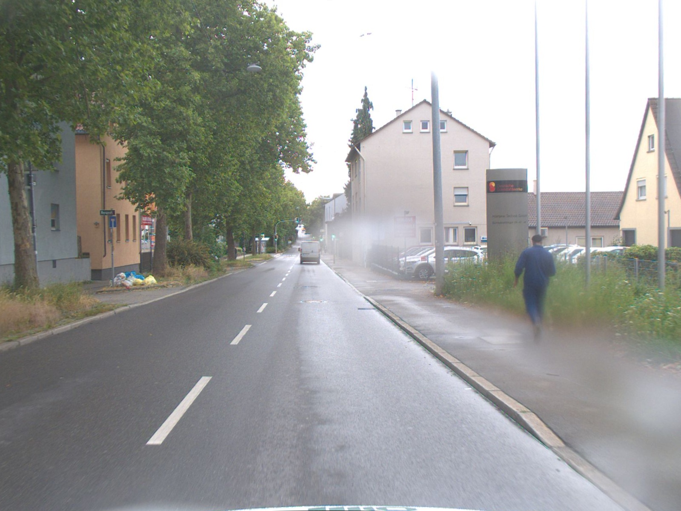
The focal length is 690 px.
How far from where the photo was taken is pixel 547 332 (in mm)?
10866

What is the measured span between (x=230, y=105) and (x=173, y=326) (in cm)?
2311

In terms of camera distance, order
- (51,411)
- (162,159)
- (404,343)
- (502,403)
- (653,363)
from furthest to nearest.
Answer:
(162,159) → (404,343) → (653,363) → (502,403) → (51,411)

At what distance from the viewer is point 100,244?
38.3 m

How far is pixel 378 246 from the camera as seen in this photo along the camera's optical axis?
44738 millimetres

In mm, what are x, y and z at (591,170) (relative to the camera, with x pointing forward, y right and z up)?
(14347, 5208, 1679)

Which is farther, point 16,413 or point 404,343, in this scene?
point 404,343

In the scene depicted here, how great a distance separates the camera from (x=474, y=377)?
323 inches

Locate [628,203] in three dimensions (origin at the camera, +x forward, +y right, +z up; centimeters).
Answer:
(4681, 1941, 336)

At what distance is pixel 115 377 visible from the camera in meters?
8.43

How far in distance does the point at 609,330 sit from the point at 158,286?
19823 millimetres

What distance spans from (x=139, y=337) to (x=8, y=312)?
86.7 inches

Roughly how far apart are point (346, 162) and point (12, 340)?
2261 inches

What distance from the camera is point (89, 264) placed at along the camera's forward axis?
36070mm

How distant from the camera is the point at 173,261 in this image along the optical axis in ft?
112

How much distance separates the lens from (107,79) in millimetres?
14861

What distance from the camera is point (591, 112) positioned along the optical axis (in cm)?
1434

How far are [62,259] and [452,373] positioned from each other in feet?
88.7

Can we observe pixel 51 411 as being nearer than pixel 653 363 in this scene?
Yes

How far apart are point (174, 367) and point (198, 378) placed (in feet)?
2.64

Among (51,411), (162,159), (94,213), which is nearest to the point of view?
(51,411)

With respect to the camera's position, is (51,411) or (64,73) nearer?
(51,411)

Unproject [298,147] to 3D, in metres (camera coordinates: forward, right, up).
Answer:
(59.03, -3.66, 8.88)
